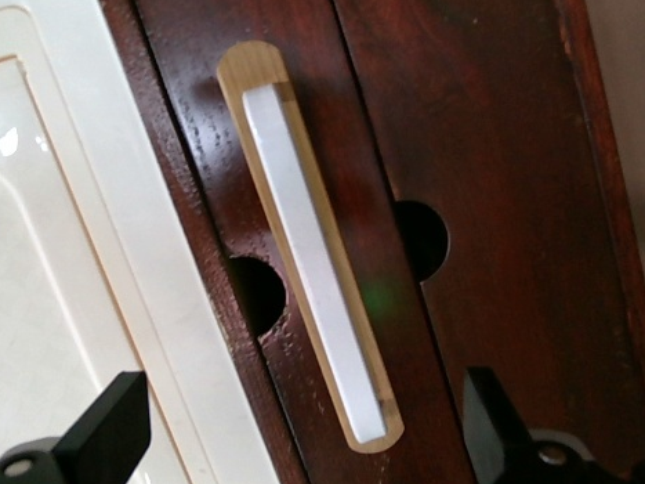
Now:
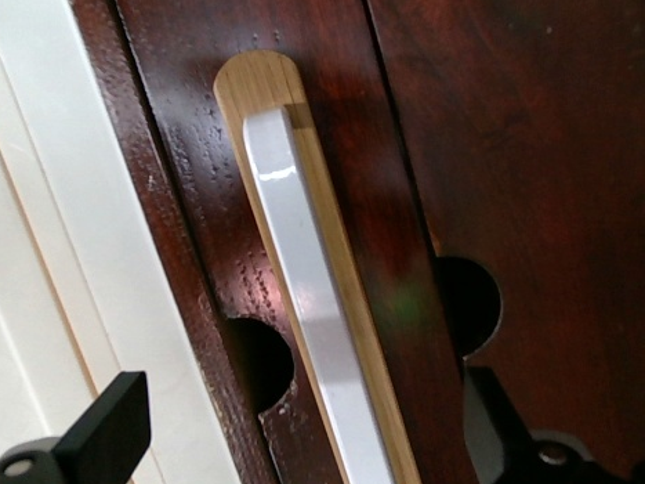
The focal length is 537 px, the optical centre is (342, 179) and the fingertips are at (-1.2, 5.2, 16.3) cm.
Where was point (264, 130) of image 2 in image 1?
[260, 100]
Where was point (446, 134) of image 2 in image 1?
[399, 104]
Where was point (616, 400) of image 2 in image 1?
[543, 313]
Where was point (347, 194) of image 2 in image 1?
[324, 154]
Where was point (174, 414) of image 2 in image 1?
[189, 338]
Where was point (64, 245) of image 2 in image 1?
[97, 201]
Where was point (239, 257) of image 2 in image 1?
[240, 207]
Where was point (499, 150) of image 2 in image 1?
[441, 115]
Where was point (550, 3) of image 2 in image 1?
[475, 0]
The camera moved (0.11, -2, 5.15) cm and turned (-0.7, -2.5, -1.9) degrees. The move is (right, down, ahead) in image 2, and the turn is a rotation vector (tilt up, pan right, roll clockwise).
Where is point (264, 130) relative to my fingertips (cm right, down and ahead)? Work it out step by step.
In image 1: (260, 100)
Lens distortion: small
Corrected for the turn = (260, 100) rotated by (0.7, 2.5, 1.9) degrees = (286, 91)
Parallax in y = 91 - 130 = -39 px
Pixels from centre = 91 - 179 = -88 px
Depth = (focal length · move down - pixels from centre · move ahead) / parallax = (537 · (-2) - (-88) · 5.15) / (-39) = (-1074 - (-453.2)) / (-39) = -620.8 / (-39) = 15.9 cm
Right of the camera = (x - centre x) · depth / focal length = (264 - 342) · 15.9 / 537 = -2.3 cm
Down from the camera = (y - centre y) · depth / focal length = (130 - 179) · 15.9 / 537 = -1.5 cm
From the fingertips = (right, down, depth) - fingertips = (-2.3, -1.5, 15.9) - (-1.2, 5.2, 16.3) = (-1.1, -6.7, -0.4) cm
If I closed now, would that point be between the fingertips? no
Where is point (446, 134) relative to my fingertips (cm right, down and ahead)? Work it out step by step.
In image 1: (399, 104)
Lens distortion: small
Corrected for the turn = (399, 104) rotated by (0.7, 2.5, 1.9) degrees = (426, 99)
Parallax in y = 99 - 134 = -35 px
Pixels from centre = 99 - 179 = -80 px
Depth = (focal length · move down - pixels from centre · move ahead) / parallax = (537 · (-2) - (-80) · 5.15) / (-35) = (-1074 - (-412)) / (-35) = -662 / (-35) = 18.9 cm
Right of the camera = (x - centre x) · depth / focal length = (446 - 342) · 18.9 / 537 = 3.7 cm
Down from the camera = (y - centre y) · depth / focal length = (134 - 179) · 18.9 / 537 = -1.6 cm
From the fingertips = (right, down, depth) - fingertips = (3.7, -1.6, 18.9) - (-1.2, 5.2, 16.3) = (4.9, -6.8, 2.6) cm
If I closed now, would that point be between the fingertips? no
